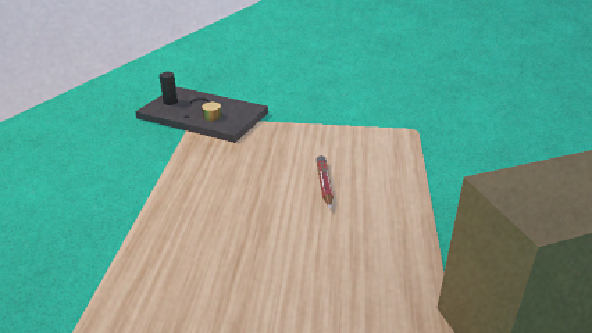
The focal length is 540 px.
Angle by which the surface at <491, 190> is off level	1 deg
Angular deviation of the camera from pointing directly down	57 deg
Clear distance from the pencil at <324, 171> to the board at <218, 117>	4.0 inches
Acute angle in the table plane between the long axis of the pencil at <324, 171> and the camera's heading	3 deg
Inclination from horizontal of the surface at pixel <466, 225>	90 deg
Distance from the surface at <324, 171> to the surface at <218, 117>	6.4 inches
